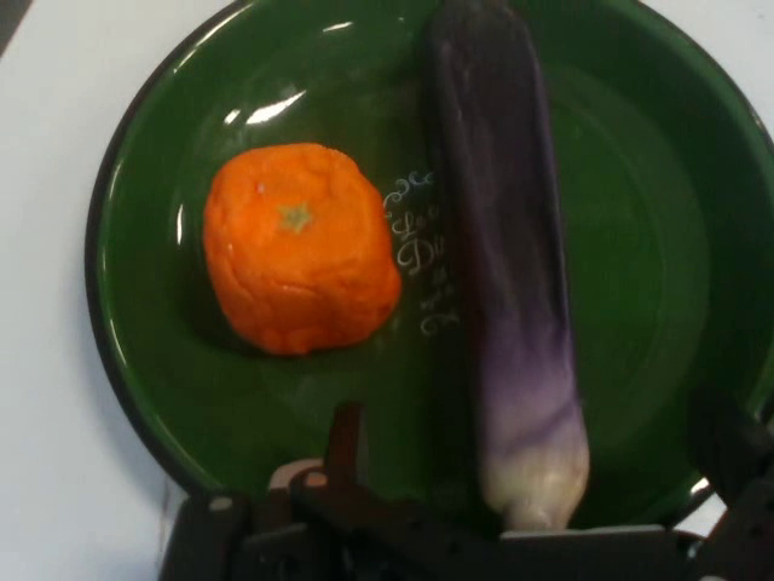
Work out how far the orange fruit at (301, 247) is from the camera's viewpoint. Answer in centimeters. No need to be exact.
20

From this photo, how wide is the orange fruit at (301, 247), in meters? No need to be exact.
0.06

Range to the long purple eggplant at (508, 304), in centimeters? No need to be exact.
21

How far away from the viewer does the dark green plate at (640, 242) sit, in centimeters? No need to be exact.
25

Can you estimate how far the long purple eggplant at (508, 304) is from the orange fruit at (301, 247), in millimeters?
62

